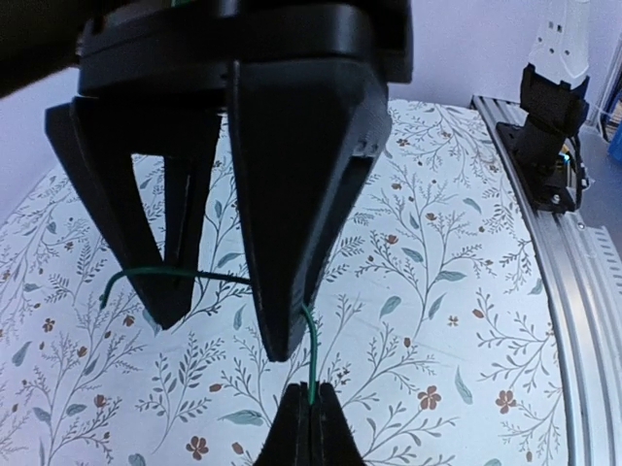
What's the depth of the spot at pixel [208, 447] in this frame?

18.9cm

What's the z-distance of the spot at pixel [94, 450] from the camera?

17.7cm

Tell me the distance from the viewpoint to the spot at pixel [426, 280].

27.8cm

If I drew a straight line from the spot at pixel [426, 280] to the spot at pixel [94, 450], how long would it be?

31.2cm

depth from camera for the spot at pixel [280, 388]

22.0cm

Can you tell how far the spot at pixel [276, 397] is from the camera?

21.6cm

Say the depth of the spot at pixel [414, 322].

25.1cm

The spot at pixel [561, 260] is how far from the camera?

27.9cm

